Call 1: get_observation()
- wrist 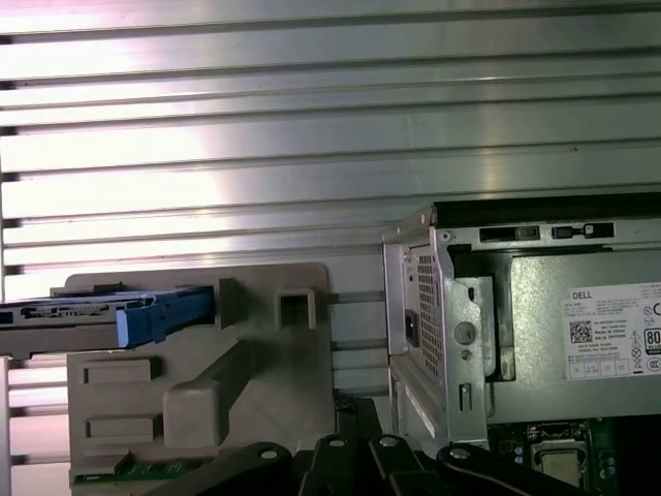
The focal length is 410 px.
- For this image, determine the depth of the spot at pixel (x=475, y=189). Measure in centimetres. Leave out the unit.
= 34.8
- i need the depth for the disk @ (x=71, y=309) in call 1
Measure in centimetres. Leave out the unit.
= 18.9
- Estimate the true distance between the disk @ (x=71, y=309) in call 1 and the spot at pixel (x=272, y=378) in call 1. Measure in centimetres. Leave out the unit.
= 18.1
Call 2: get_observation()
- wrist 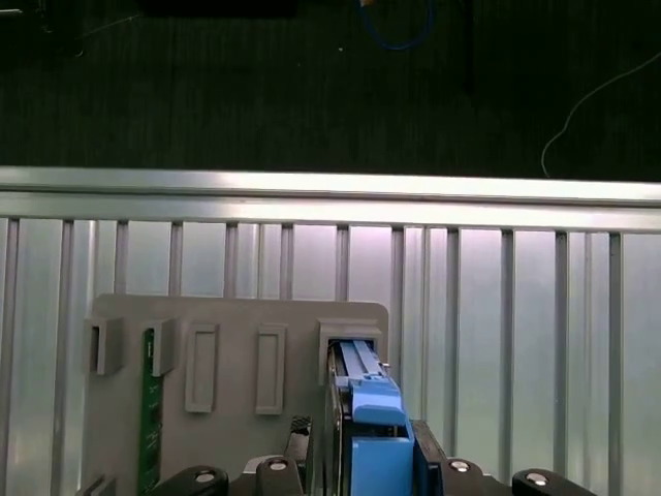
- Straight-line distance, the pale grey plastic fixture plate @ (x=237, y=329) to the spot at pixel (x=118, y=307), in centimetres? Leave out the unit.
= 8.4
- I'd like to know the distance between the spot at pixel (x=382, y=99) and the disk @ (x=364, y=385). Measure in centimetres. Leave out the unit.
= 103.2
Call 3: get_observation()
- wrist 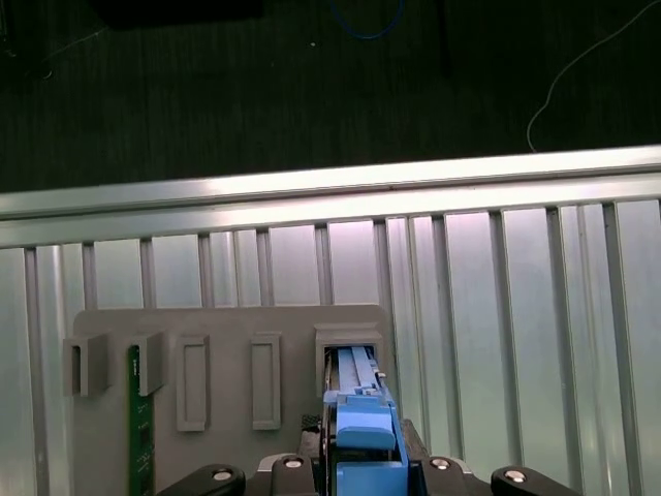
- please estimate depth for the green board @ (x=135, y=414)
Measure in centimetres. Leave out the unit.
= 24.4
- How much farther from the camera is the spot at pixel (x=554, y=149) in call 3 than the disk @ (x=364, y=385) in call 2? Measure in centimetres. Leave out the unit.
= 91.1
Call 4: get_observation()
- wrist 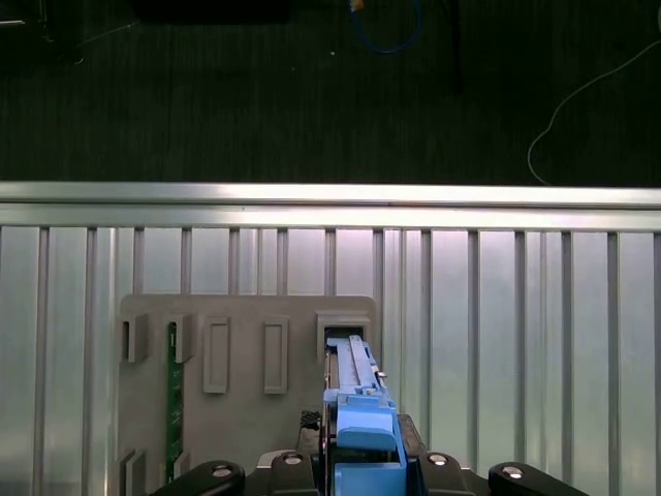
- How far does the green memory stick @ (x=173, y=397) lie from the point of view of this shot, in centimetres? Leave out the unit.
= 31.0
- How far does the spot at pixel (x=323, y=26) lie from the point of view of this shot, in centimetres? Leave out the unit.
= 111.7
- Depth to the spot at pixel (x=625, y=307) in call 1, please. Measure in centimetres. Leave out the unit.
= 18.7
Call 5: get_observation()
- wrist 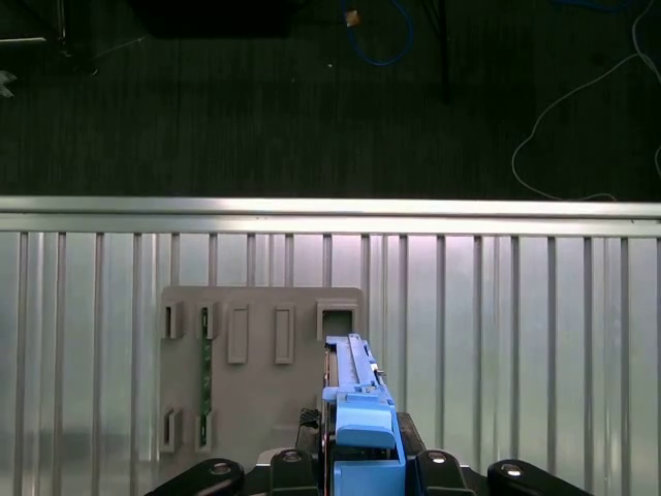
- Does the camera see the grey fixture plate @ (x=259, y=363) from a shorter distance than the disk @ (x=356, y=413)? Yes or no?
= no
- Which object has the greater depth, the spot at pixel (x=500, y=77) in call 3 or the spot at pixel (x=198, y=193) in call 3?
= spot at pixel (x=500, y=77) in call 3
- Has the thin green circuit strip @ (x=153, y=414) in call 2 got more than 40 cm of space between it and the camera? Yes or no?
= no
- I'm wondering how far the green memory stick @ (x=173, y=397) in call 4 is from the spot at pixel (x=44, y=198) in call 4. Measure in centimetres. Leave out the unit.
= 19.6
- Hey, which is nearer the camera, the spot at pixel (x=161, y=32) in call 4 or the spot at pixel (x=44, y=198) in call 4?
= spot at pixel (x=44, y=198) in call 4
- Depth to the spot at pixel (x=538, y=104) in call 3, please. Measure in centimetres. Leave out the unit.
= 106.3
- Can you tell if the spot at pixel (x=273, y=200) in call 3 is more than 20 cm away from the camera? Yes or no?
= yes
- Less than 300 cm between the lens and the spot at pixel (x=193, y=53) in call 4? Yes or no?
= yes
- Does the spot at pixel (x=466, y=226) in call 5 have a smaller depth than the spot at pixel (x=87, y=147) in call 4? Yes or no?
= yes
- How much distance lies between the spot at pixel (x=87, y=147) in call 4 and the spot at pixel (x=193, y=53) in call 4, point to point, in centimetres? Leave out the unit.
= 38.6
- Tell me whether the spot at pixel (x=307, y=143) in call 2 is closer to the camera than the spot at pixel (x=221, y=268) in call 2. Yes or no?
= no
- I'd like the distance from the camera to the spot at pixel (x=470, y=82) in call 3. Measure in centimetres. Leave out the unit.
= 105.9
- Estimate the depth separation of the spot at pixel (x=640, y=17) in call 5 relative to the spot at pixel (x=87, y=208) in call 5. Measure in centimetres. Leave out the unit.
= 86.6
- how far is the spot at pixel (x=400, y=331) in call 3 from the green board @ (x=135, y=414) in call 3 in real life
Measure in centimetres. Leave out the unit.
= 17.3
